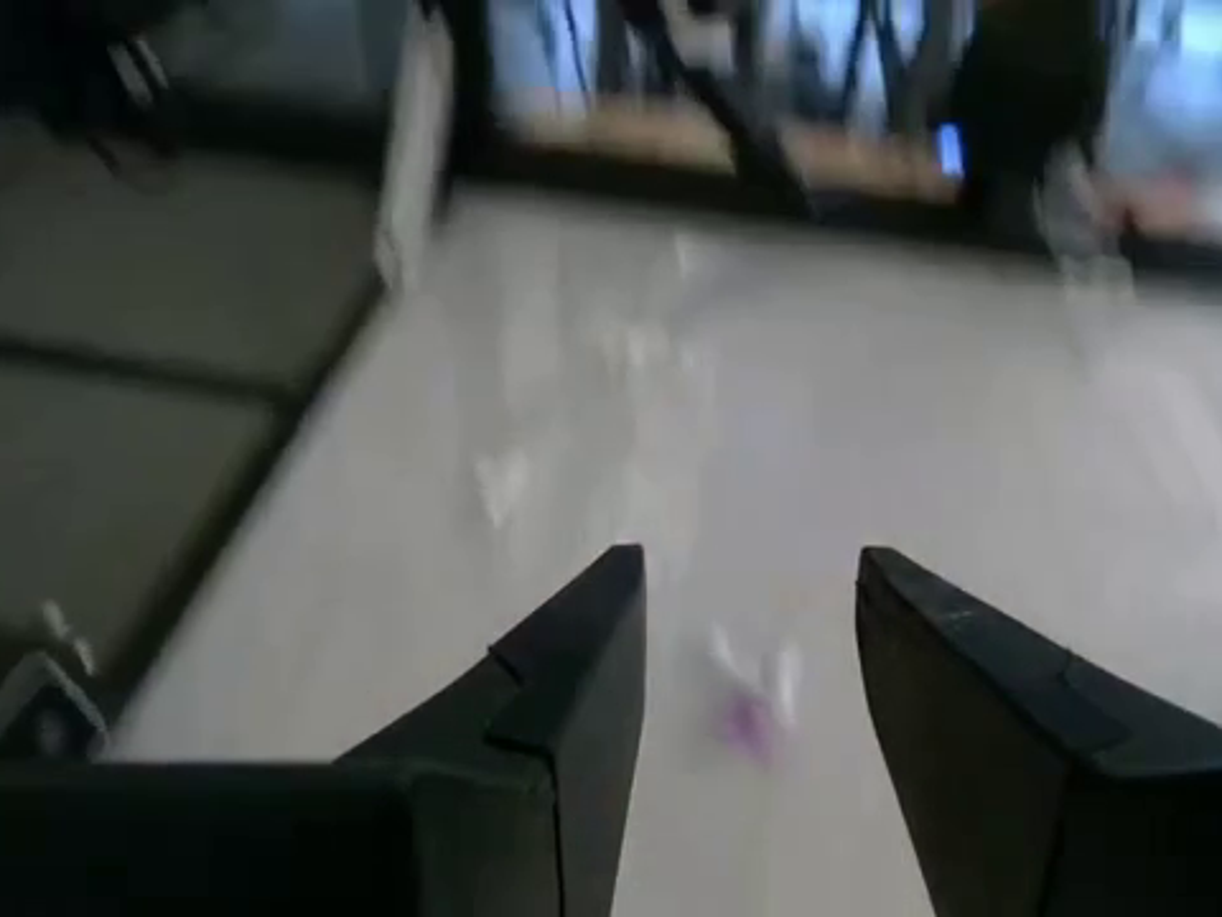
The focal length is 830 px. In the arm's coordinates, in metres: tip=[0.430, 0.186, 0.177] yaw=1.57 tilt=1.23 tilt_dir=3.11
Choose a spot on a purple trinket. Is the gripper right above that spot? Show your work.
Purple trinket: pixel (749, 714)
Going straight down, the gripper lands: below the picture
Error right in the picture ≈ 0.022 m
Error up in the picture ≈ 0.092 m
Picture right, in the arm's axes = (cos(yaw), sin(yaw)) = (cos(1.57), sin(1.57)) = (0.001, 1.000)
Picture up, in the arm's axes = (-sin(yaw), cos(yaw)) = (-1.000, 0.001)
Move = error right * picture right + error up * picture up = 0.022 * (0.001, 1.000) + 0.092 * (-1.000, 0.001) = (-0.092, 0.022) m
New position = tip + move = (0.430, 0.186) + (-0.092, 0.022) = (0.338, 0.208) m
Length of the move = sqrt((-0.092)^2 + 0.022^2) = 0.095 m
Lined up (within 0.02 m)? 0.095 >= 0.02, so no
